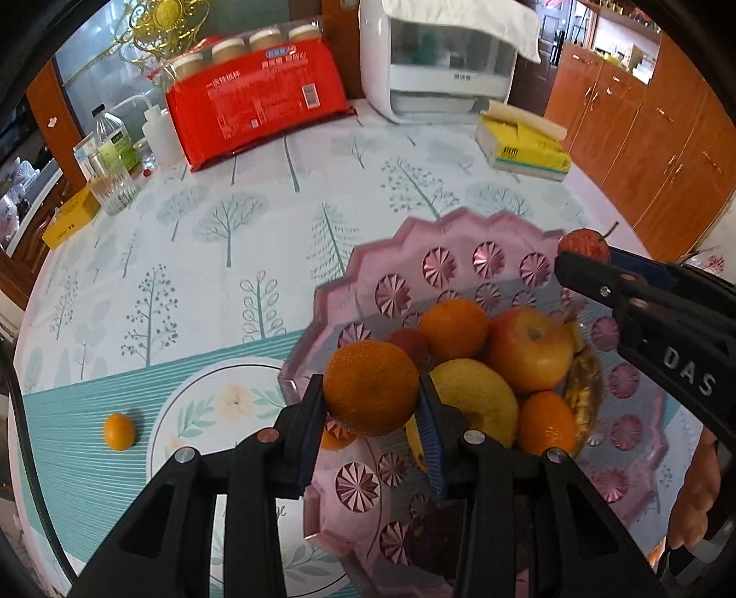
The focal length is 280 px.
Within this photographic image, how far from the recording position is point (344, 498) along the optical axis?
0.389 ft

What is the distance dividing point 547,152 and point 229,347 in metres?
0.462

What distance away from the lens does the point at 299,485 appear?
6.7cm

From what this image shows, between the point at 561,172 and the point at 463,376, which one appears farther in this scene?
the point at 561,172

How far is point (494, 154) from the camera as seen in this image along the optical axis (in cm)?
32.3

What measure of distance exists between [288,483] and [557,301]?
22.9 cm

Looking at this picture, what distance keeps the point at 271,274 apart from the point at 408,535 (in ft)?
0.764

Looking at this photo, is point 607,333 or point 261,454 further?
point 607,333

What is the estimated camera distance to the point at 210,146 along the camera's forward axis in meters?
0.328

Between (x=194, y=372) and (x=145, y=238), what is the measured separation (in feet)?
0.771

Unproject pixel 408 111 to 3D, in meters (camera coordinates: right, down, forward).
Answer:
(0.069, -0.331, 0.378)

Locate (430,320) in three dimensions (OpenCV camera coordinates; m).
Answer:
(0.040, 0.005, 0.174)

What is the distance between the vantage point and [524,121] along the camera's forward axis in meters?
0.292

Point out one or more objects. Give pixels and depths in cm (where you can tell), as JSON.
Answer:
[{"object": "yellow fruit", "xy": [479, 400], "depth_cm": 13.2}, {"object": "yellow tissue pack", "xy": [522, 147], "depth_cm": 29.9}, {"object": "white appliance", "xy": [437, 69]}, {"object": "red package", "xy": [257, 99], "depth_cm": 31.5}, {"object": "apple", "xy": [529, 350], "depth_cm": 15.0}, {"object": "pink glass fruit bowl", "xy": [442, 251]}]

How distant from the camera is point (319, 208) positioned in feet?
0.966

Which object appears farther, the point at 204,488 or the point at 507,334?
the point at 507,334

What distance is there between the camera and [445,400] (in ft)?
0.449

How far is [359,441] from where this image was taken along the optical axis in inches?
5.90
